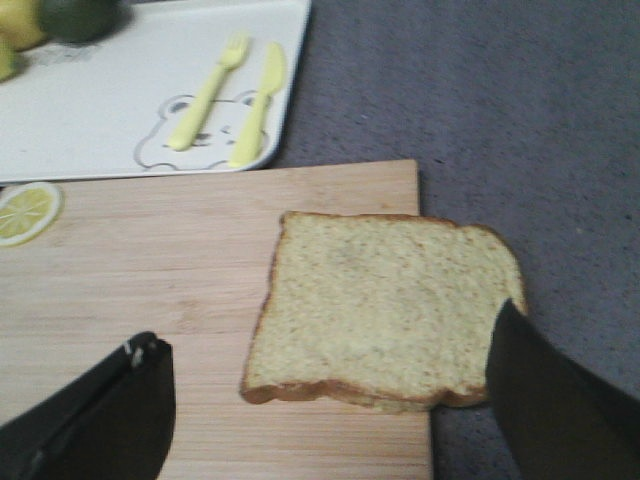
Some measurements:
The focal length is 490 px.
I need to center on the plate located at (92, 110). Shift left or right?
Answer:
left
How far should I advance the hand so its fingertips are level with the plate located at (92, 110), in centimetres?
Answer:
38
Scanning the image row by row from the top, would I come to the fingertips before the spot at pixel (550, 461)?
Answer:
yes
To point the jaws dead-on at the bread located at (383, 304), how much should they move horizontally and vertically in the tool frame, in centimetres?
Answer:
right by 3, down by 6
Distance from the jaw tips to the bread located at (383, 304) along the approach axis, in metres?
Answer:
0.14
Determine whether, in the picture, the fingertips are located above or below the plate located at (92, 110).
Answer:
below
